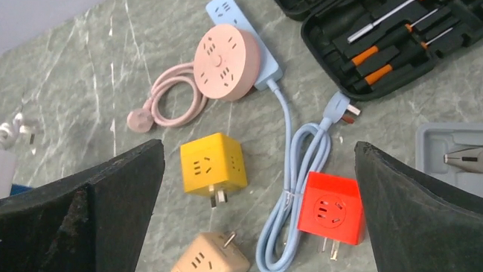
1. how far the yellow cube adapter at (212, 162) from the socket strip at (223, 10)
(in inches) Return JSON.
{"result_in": 9.4}
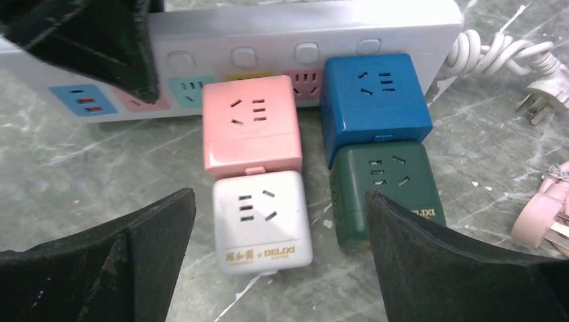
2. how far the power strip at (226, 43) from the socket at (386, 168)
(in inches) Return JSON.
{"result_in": 4.9}
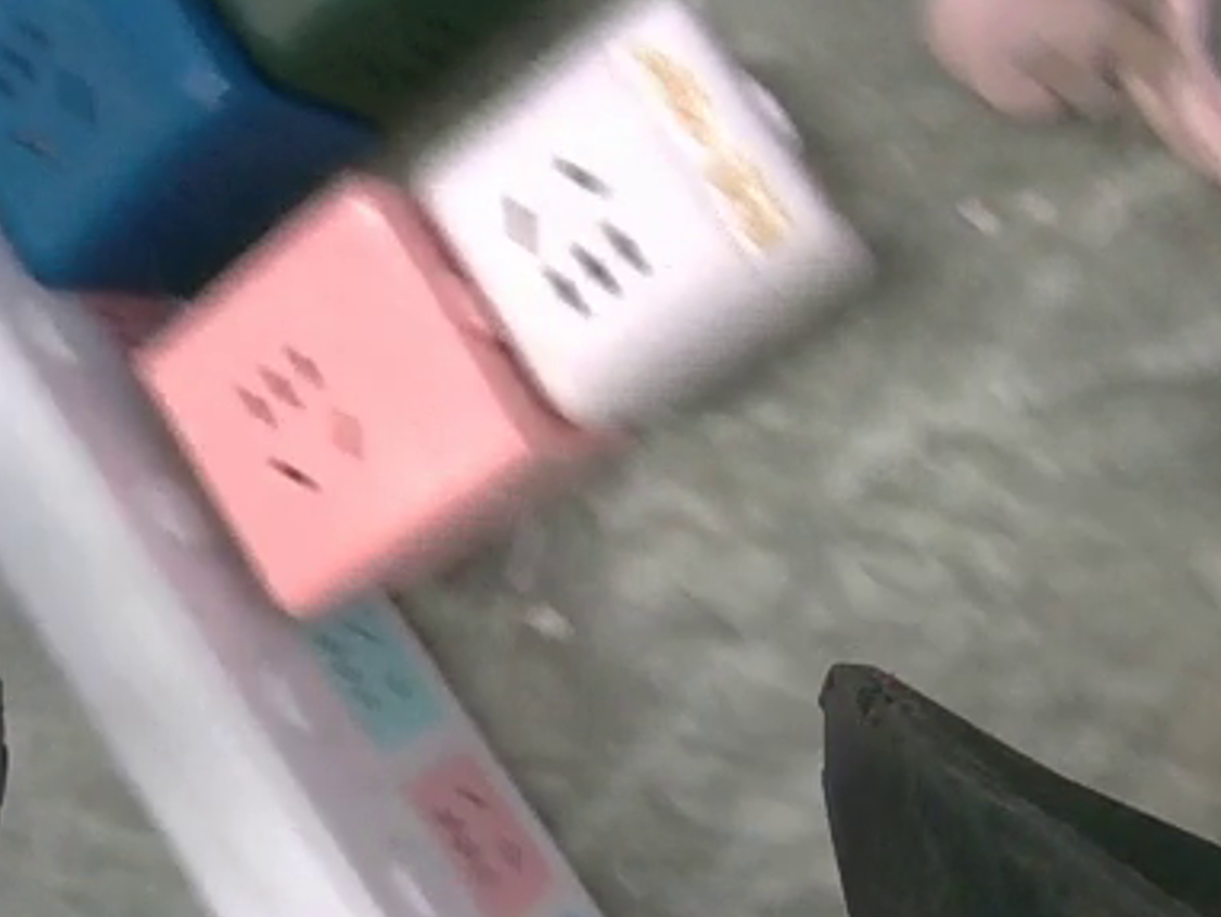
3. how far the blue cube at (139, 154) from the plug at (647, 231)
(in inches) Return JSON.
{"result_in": 3.8}
